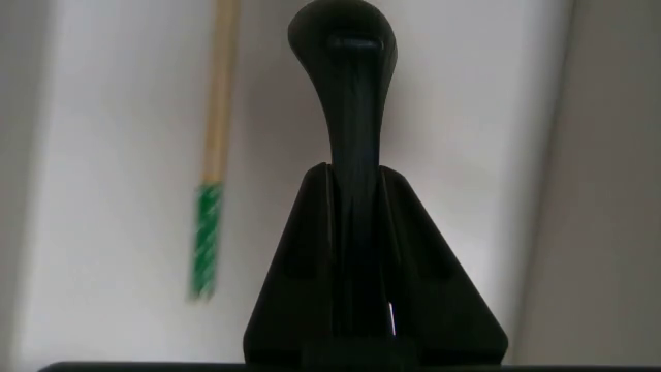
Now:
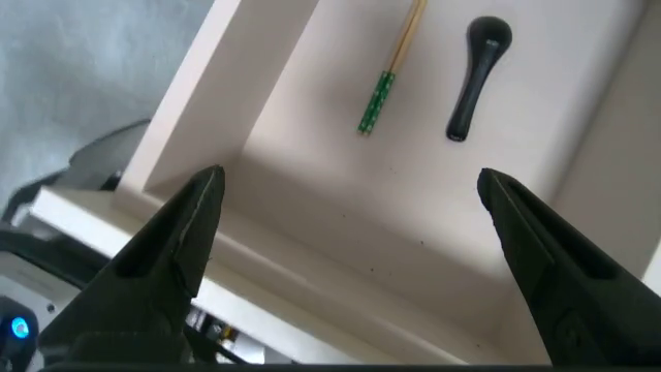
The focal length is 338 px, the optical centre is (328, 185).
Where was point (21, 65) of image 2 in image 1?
out of view
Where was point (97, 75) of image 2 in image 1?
out of view
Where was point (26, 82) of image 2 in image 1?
out of view
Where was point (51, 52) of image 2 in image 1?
out of view
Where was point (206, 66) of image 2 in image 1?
out of view
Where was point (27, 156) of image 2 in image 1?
out of view
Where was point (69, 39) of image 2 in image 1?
out of view
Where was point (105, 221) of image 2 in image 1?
out of view
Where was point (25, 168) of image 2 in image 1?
out of view
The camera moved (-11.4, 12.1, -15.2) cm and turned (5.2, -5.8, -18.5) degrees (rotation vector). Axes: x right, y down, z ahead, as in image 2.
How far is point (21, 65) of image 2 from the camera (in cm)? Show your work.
In image 1: out of view, so can't triangulate
Depth by eye ≈ 84.9 cm
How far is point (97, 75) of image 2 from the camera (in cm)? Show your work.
In image 1: out of view, so can't triangulate
Depth by eye ≈ 84.2 cm
